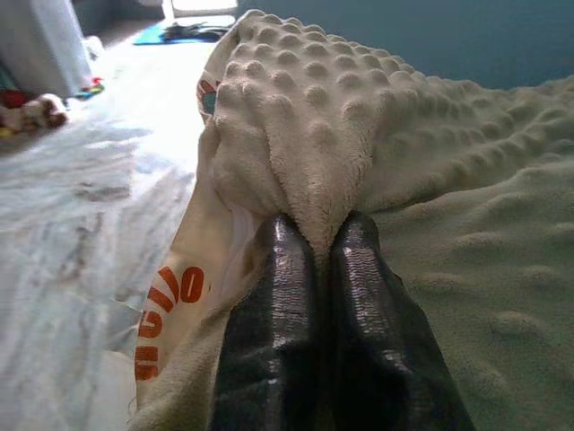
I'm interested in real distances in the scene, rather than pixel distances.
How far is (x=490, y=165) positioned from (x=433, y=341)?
4.16 inches

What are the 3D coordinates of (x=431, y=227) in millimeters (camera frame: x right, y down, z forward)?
(43, 3, 112)

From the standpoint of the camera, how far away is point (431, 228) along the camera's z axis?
111 millimetres

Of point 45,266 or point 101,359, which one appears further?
point 45,266

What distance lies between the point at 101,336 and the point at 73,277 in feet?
0.707

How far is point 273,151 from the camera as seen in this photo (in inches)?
4.12

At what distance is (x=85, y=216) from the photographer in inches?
43.78

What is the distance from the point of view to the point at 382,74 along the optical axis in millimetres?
146

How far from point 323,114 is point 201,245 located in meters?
0.074

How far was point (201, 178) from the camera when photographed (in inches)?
5.90

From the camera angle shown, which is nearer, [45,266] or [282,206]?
[282,206]

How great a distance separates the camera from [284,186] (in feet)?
0.313

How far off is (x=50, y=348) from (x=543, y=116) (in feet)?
3.197

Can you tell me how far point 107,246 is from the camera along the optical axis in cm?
101.7

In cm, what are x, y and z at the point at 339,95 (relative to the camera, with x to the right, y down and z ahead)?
(1.7, -4.4, 13.2)

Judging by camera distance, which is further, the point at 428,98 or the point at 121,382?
the point at 121,382

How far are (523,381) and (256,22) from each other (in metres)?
0.192

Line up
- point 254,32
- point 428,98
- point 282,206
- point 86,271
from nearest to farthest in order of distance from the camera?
point 282,206, point 428,98, point 254,32, point 86,271

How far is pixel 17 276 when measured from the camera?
37.80 inches

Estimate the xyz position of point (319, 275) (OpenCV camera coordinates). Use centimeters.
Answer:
(0.6, 1.2, 7.7)

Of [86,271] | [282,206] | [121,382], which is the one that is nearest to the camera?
[282,206]

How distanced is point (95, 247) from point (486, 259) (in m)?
1.097

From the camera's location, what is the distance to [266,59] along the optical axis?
0.532 ft
